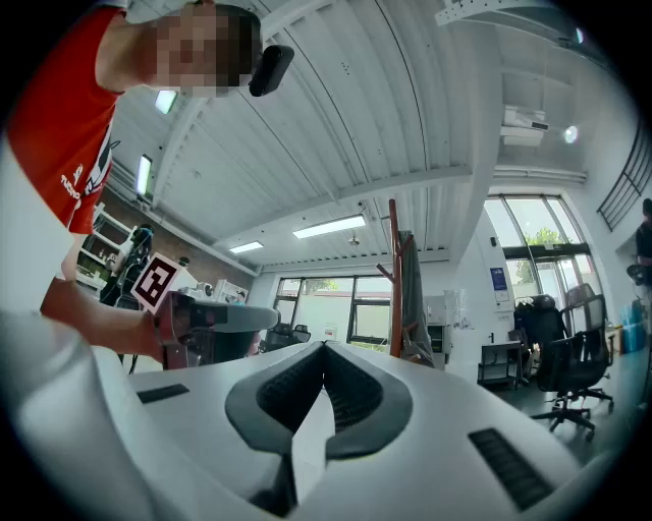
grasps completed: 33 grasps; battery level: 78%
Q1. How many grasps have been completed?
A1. 33 grasps

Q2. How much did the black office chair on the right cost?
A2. Can't tell from the photo

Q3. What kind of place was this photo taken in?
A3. An indoor workshop or office space

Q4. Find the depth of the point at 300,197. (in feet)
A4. ~7.2 ft

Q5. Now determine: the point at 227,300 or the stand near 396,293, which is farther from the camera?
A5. The point at 227,300

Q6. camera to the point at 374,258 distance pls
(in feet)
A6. ~11.0 ft

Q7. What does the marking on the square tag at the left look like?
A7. It is a blocky dark and white pattern, like a printed fiducial marker.

